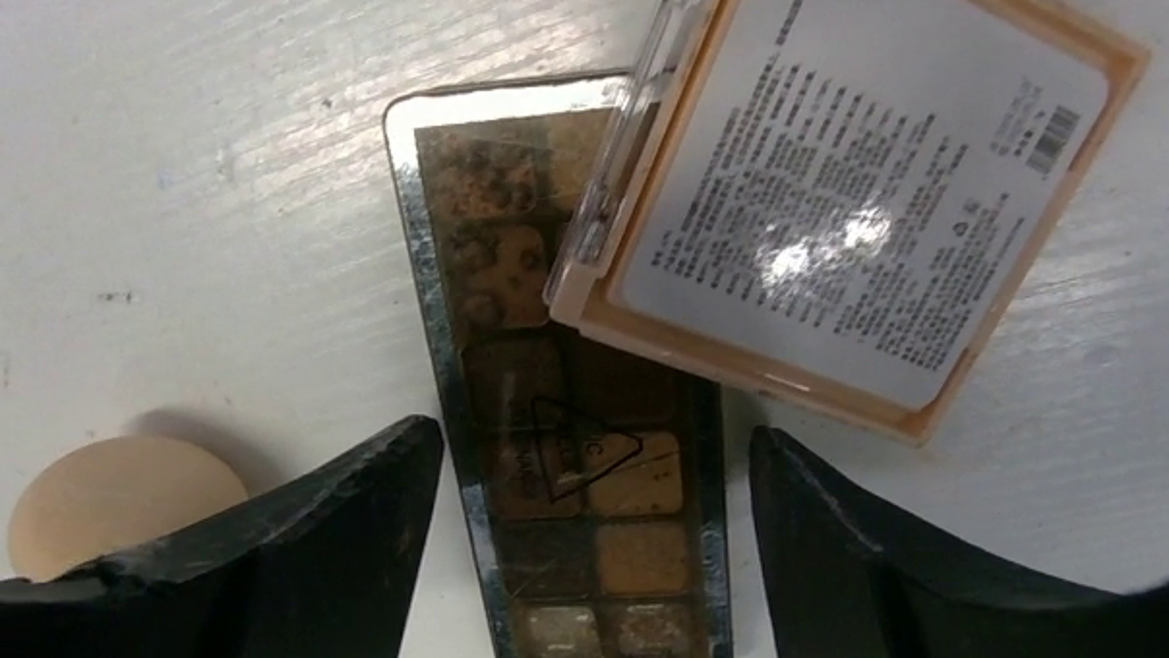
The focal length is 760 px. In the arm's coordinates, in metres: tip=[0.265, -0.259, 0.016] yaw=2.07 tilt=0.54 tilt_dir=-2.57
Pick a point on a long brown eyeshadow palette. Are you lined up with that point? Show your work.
Long brown eyeshadow palette: at (587, 446)
Spot straight below the gripper: (588, 442)
Error right in the image ≈ 0.000 m
Error up in the image ≈ 0.000 m
Image right, in the arm's axes = (cos(yaw), sin(yaw)) = (cos(2.07), sin(2.07)) = (-0.479, 0.878)
Image up, in the arm's axes = (-sin(yaw), cos(yaw)) = (-0.878, -0.479)
Move = error right × image right + error up × image up = 0.000 × (-0.479, 0.878) + 0.000 × (-0.878, -0.479) = (0.000, 0.000) m
Goal = tip + move = (0.265, -0.259) + (0.000, 0.000) = (0.265, -0.259) m
Length of the move = √(0.000² + 0.000²) = 0.000 m
Lined up (within 0.02 m)? 0.000 < 0.02, so yes
